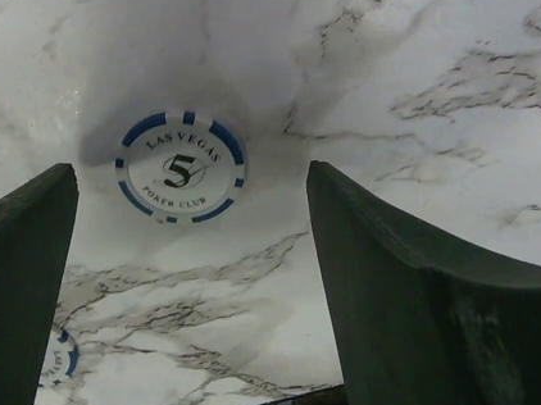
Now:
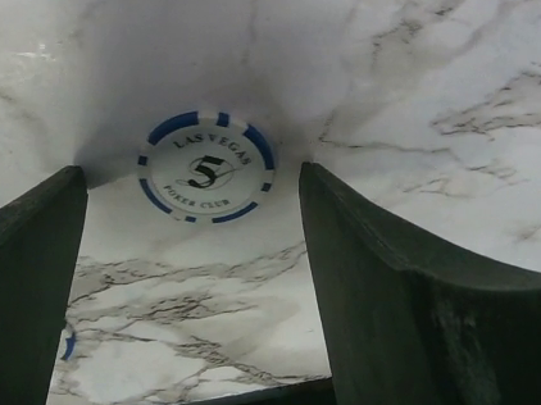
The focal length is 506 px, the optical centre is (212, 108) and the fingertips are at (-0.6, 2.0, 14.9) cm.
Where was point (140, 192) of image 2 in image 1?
[121, 195]
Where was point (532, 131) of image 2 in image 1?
[492, 110]
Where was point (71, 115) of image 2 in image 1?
[50, 124]
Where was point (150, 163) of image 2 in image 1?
[127, 165]
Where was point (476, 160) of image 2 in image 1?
[442, 144]
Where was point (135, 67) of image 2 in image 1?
[103, 73]
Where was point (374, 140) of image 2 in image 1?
[338, 129]
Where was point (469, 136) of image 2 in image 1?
[430, 119]
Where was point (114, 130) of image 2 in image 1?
[92, 134]
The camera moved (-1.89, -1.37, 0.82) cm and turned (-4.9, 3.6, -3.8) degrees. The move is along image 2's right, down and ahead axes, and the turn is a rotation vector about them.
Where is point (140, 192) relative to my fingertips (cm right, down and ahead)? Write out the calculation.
In image 1: (121, 195)
Lens distortion: small
With the camera's turn undone = (121, 195) rotated by (4.9, -3.6, 3.8) degrees = (85, 145)
Disparity in x = 85 - 140 = -55 px
Pixels from centre = 85 - 212 = -127 px
Depth = (focal length * move right - pixels from centre * move ahead) / disparity = (506 * (-1.89) - (-127) * 0.82) / (-55) = (-956.34 - (-104.14)) / (-55) = -852.2 / (-55) = 15.5 cm
Right of the camera = (x - centre x) * depth / focal length = (140 - 212) * 15.5 / 506 = -2.2 cm
Down from the camera = (y - centre y) * depth / focal length = (192 - 108) * 15.5 / 506 = 2.6 cm
Offset = (right, down, depth) - fingertips = (-2.2, 2.6, 15.5) - (-0.6, 2.0, 14.9) = (-1.6, 0.6, 0.6) cm
Between the fingers? yes
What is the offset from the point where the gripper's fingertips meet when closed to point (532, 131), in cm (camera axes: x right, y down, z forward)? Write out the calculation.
In image 1: (492, 110)
Lens distortion: small
With the camera's turn undone = (492, 110) rotated by (4.9, -3.6, 3.8) degrees = (453, 84)
Disparity in x = 453 - 532 = -79 px
Pixels from centre = 453 - 212 = 241 px
Depth = (focal length * move right - pixels from centre * move ahead) / disparity = (506 * (-1.89) - 241 * 0.82) / (-79) = (-956.34 - 197.62) / (-79) = -1153.96 / (-79) = 14.6 cm
Right of the camera ~ 9.4 cm
Down from the camera ~ 0.7 cm
Offset = (right, down, depth) - fingertips = (9.4, 0.7, 14.6) - (-0.6, 2.0, 14.9) = (10.0, -1.3, -0.3) cm
Between the fingers? no
